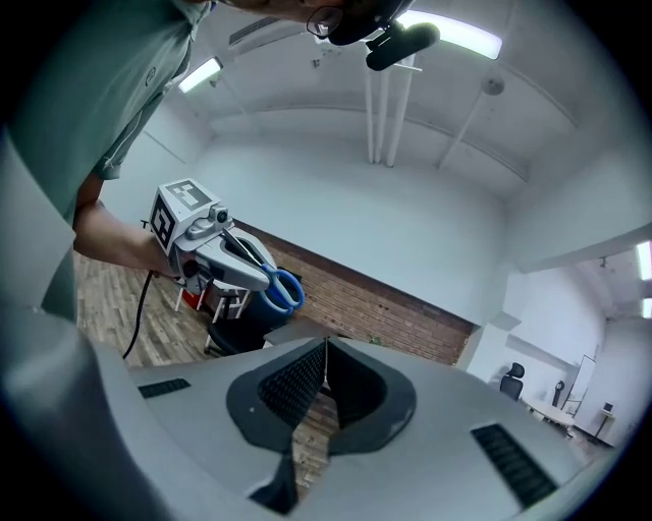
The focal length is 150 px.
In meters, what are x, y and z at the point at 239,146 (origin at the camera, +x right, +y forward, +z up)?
(-1.539, 2.181, 2.080)

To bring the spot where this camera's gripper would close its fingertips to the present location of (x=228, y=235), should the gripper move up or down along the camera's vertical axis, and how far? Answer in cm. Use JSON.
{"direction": "up", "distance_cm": 9.2}

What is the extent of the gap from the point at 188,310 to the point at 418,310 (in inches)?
107.90

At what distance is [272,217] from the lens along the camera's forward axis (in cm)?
172.5

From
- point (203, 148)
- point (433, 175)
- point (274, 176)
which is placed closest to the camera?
point (433, 175)

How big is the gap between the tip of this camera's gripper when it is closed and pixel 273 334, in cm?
94.6

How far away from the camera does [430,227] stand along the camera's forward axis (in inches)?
54.22

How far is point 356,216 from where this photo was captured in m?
1.54

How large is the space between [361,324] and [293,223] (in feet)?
4.19

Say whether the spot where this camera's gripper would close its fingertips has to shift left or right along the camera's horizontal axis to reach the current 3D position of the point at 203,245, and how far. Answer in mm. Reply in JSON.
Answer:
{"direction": "left", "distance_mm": 159}

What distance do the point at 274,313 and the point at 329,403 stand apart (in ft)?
3.66

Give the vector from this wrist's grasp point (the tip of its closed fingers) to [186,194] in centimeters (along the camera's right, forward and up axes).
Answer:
(-19.0, 5.9, 14.8)

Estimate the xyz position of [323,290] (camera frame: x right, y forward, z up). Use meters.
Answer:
(-0.023, 1.594, -0.304)

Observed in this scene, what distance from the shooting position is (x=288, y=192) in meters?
1.75

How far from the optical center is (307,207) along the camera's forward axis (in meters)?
1.66

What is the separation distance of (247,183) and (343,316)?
216.4cm

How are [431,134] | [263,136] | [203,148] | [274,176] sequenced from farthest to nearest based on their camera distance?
[203,148] → [263,136] → [274,176] → [431,134]

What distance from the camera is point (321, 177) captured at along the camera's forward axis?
1704 millimetres

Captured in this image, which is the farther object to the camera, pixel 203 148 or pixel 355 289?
pixel 203 148

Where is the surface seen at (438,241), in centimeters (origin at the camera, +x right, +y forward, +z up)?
(112.7, 133.7, 19.9)

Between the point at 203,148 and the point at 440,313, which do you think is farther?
the point at 203,148

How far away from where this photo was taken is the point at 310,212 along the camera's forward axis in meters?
1.64

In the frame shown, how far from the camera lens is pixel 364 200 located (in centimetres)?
155.3

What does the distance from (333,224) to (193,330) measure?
196.7cm

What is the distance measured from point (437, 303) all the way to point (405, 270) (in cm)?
44.8

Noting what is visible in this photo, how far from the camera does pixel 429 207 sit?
141.1cm

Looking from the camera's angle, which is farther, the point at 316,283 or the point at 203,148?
the point at 203,148
